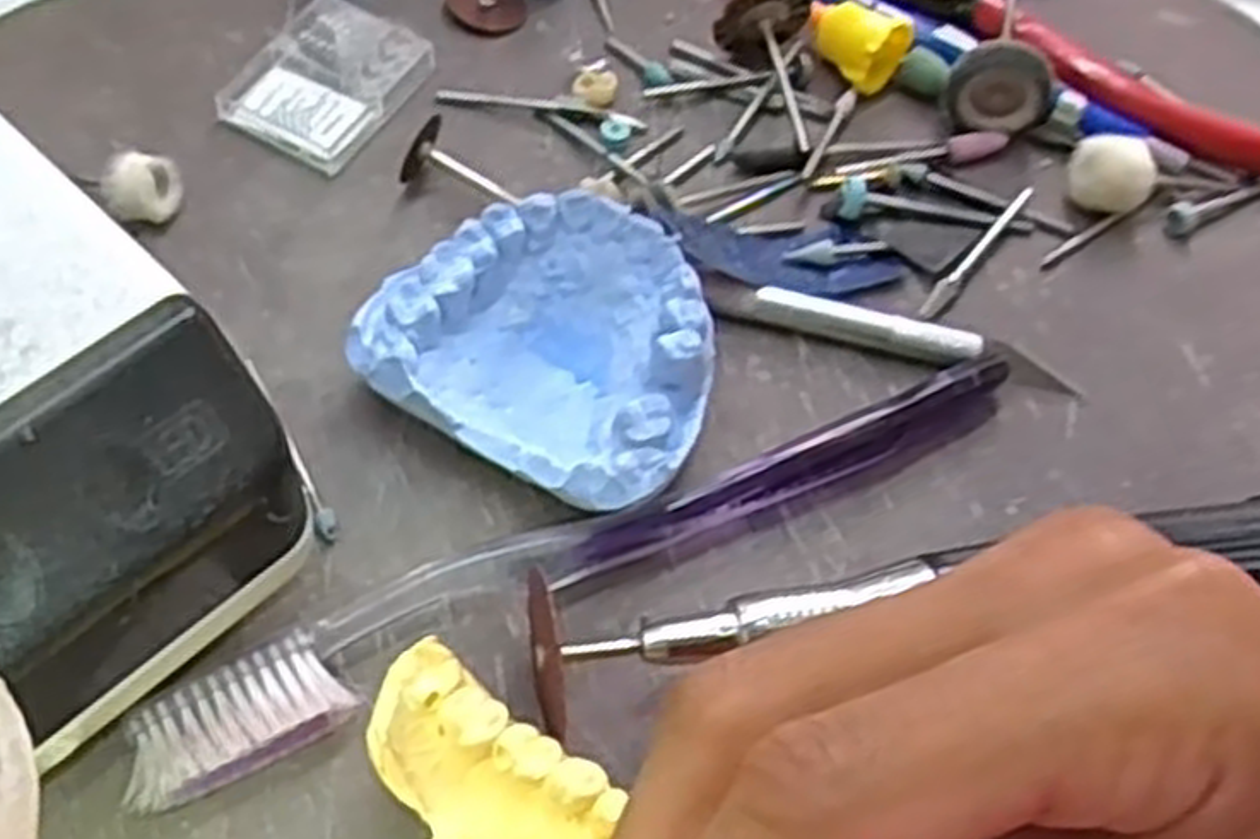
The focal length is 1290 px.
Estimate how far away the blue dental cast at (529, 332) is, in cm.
25.9
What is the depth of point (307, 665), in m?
0.24
